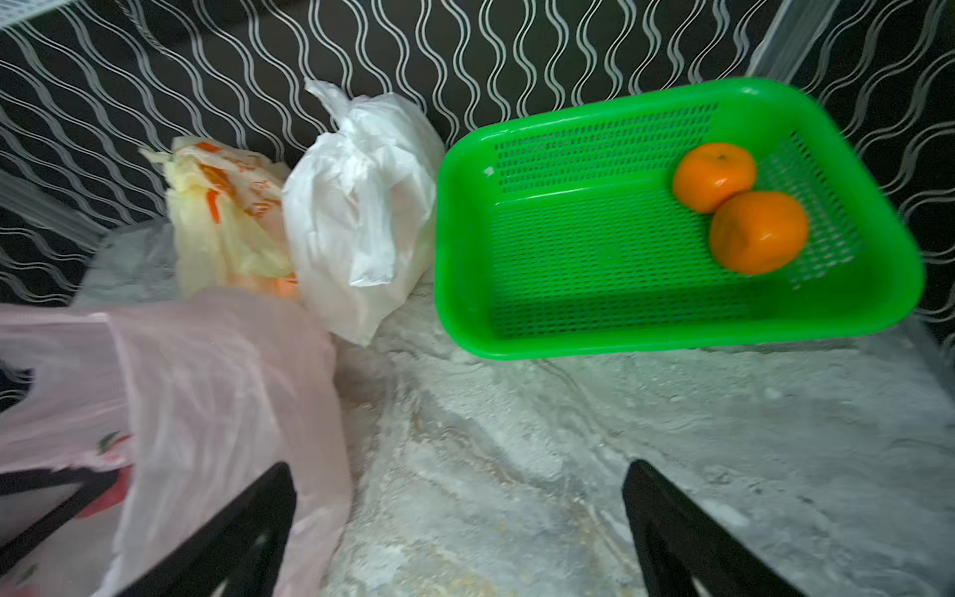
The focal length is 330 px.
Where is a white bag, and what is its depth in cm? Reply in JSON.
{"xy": [359, 185], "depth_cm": 32.6}
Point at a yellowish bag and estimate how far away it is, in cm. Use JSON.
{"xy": [224, 193], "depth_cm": 35.4}
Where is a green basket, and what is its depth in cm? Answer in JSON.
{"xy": [575, 266], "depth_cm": 41.4}
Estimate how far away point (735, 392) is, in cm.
33.3
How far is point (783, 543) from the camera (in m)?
0.278
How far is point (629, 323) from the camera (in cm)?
37.3
